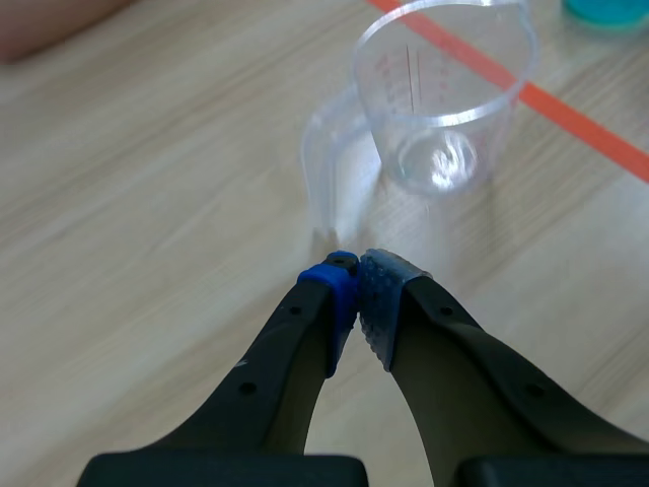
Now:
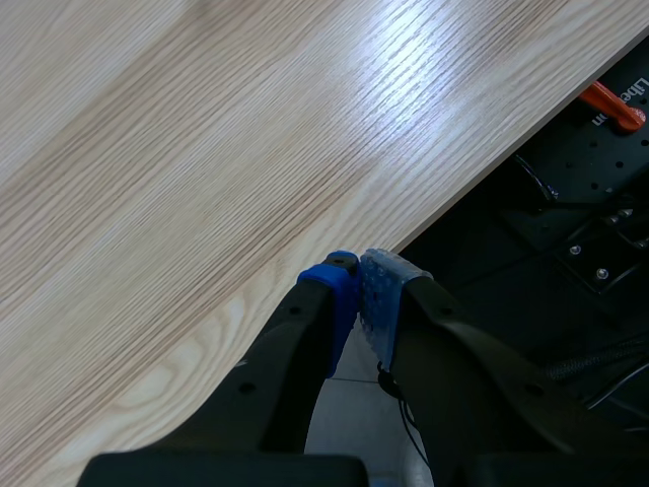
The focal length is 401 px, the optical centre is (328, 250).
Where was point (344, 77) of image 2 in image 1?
hidden
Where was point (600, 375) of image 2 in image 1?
out of view
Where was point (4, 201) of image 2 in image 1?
[68, 446]
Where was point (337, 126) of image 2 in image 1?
hidden
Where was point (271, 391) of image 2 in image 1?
on the gripper
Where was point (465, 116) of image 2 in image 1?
hidden
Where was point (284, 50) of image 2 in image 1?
hidden
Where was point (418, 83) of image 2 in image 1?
hidden
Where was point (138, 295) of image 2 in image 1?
out of view
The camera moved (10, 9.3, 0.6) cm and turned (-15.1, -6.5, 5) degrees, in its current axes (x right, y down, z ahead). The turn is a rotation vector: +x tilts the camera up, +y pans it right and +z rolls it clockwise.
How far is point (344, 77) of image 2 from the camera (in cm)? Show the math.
In image 1: hidden, so can't triangulate
Depth by eye ≈ 21.5 cm
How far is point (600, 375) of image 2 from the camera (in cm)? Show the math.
In image 1: out of view, so can't triangulate
Depth by eye ≈ 34.8 cm
